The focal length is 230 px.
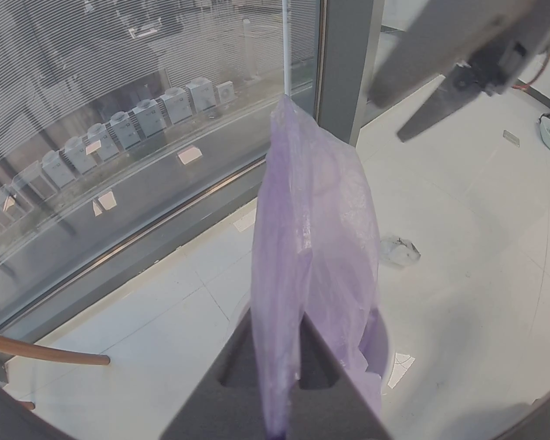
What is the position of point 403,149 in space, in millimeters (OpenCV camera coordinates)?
(535, -277, 832)

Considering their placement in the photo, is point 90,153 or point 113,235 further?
point 113,235

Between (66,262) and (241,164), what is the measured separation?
1.924 ft

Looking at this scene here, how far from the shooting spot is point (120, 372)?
0.430 metres

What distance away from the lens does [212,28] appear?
1.180ft

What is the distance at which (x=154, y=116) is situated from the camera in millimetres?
414

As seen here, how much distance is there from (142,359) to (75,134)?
517 mm

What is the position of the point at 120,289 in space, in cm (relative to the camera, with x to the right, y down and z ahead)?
(-41.9, 20.3, 54.3)

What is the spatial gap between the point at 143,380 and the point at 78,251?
360 millimetres

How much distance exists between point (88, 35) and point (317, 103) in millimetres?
682

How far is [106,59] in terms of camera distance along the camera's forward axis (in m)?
0.278

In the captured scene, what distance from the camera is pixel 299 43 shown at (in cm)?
51.1

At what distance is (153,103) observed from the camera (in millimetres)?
392

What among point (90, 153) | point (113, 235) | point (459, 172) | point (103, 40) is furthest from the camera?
point (459, 172)

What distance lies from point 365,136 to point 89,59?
3.163ft

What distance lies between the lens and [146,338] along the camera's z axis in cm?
48.1

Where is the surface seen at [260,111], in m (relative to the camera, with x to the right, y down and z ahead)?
(-0.040, -0.310, 0.601)

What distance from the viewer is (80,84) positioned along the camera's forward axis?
0.276 metres

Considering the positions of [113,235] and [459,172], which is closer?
[113,235]

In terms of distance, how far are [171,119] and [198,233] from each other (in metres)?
0.316

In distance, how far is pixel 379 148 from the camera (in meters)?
0.843

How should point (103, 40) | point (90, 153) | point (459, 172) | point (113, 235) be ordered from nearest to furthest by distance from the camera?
point (103, 40) → point (90, 153) → point (113, 235) → point (459, 172)
